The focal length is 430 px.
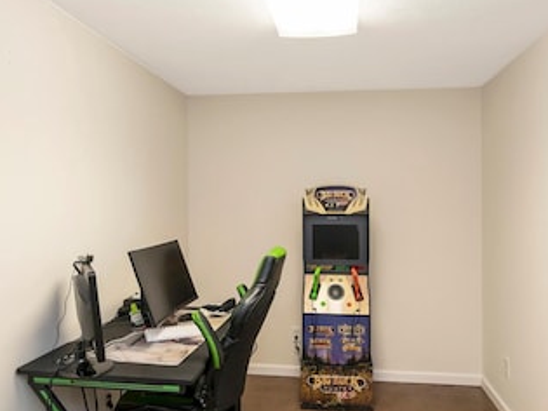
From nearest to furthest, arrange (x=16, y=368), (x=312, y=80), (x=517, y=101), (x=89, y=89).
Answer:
(x=16, y=368) → (x=89, y=89) → (x=517, y=101) → (x=312, y=80)

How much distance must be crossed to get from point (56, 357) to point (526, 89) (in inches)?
116

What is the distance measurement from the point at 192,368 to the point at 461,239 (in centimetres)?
263

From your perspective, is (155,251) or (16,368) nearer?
(16,368)

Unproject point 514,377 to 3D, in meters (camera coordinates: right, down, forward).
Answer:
(1.60, 1.16, 2.75)

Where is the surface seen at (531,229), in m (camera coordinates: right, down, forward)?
(1.53, 0.15, 2.53)

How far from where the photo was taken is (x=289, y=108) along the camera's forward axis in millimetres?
3751

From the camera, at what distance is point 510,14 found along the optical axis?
7.21ft

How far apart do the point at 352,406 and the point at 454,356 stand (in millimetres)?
1058

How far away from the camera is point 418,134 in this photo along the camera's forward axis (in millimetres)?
3595

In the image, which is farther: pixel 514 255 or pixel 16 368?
pixel 514 255

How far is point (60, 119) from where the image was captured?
2094 millimetres

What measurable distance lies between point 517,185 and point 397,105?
1.24 meters

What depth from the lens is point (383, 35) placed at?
97.3 inches

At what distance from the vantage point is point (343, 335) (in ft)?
10.3

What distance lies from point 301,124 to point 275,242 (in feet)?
3.42

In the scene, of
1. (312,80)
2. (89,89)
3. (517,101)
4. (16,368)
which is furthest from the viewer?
(312,80)

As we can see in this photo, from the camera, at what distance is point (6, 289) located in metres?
1.71

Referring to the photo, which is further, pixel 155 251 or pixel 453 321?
pixel 453 321

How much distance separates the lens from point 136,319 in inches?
92.0

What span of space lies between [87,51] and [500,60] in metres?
2.52

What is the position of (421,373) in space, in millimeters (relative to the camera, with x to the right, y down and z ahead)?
(1254, 1440, 3500)

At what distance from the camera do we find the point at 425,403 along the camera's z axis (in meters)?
3.13
